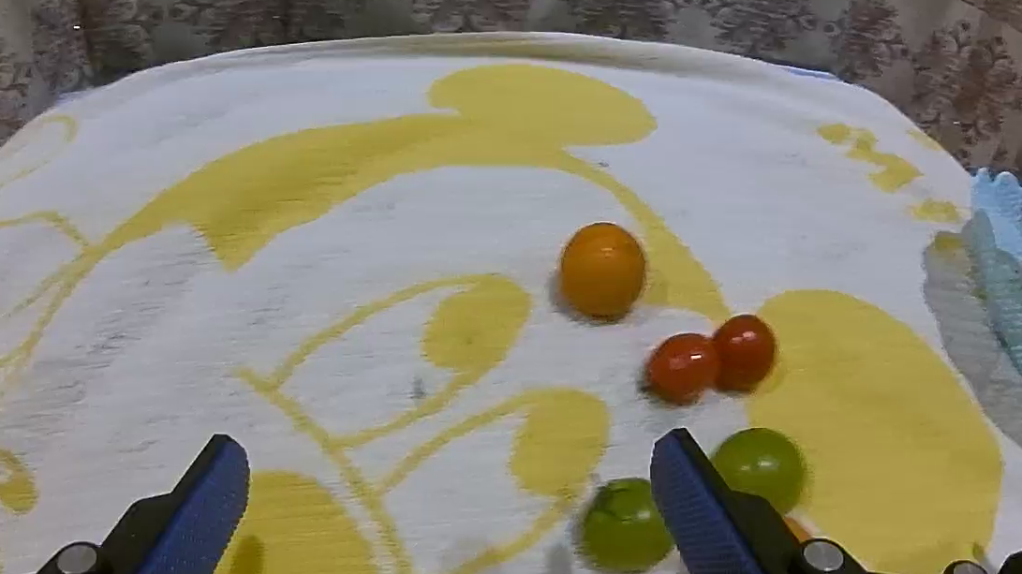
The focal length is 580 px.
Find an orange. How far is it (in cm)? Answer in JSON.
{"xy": [603, 270], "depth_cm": 22.6}
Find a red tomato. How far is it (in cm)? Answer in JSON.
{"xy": [744, 342], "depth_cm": 20.1}
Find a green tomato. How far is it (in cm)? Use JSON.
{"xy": [624, 537], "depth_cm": 15.0}
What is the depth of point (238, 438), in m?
0.189
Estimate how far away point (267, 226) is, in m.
0.269
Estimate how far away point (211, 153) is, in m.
0.313
